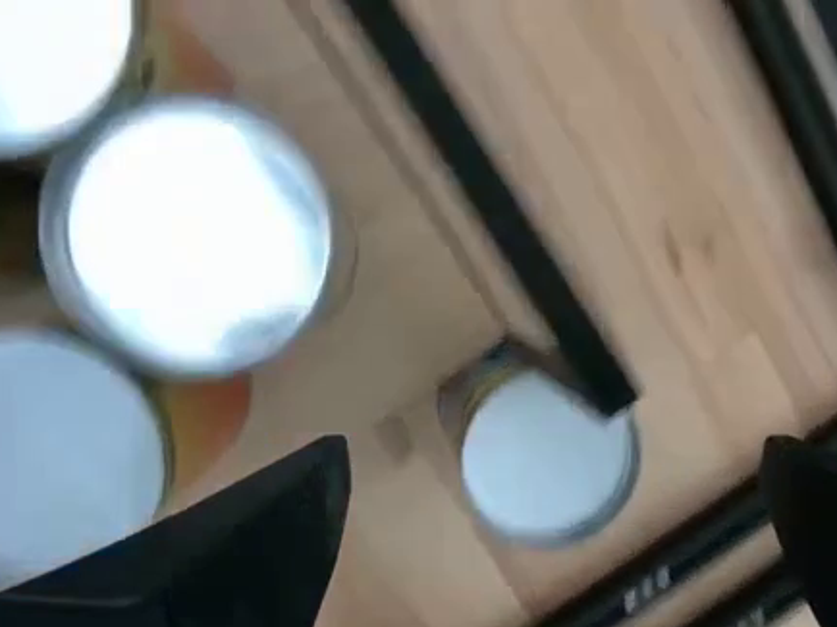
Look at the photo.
> 10 centimetres of clearance, enough for the silver lid at (188, 244)? (yes/no)
Yes
> Depth of the silver lid at (188, 244) from the viewer, in centimetres?
15.8
